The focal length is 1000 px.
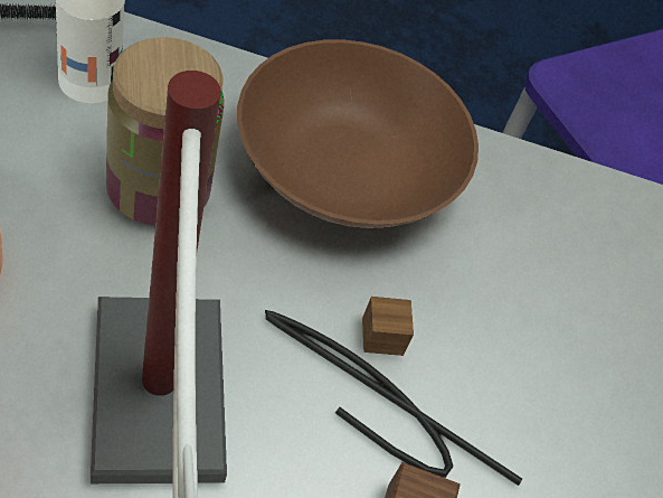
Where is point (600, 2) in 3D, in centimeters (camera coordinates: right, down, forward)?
(60.1, -55.0, 226.5)

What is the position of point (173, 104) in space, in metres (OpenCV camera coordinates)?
(-0.057, -0.052, 0.361)

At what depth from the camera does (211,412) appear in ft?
1.759

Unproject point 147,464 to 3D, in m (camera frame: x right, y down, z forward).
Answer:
(-0.095, 0.111, 0.512)

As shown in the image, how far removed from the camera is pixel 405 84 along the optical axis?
69.6cm

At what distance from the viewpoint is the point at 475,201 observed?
682 mm

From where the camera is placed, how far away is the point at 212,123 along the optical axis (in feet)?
1.221

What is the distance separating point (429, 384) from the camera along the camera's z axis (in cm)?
59.1

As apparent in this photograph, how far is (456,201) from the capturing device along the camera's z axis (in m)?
0.679

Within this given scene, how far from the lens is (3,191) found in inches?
24.07

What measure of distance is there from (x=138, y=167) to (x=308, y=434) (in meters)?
0.180

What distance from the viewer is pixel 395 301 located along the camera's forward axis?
1.939 ft

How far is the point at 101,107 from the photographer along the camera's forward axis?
667mm
